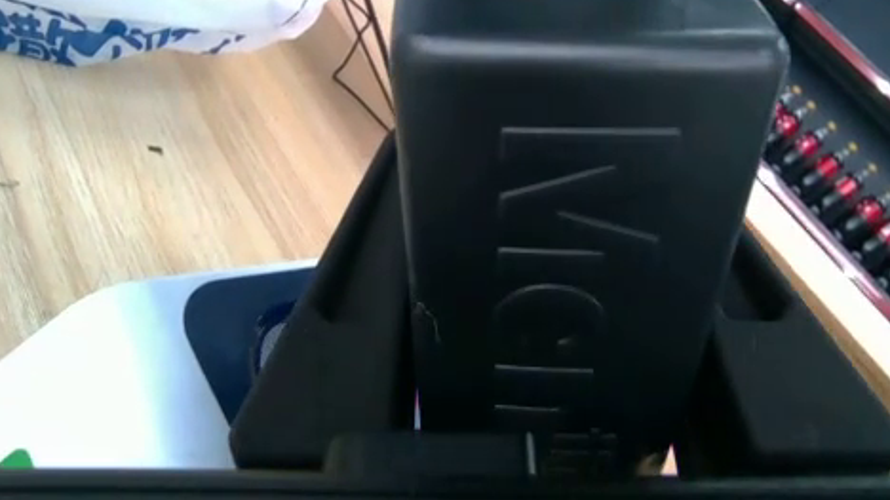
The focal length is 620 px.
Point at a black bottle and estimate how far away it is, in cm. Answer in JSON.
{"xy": [590, 48], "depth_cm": 5.5}
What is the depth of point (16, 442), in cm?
8.8
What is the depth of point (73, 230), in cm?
17.1
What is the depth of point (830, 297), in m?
0.304
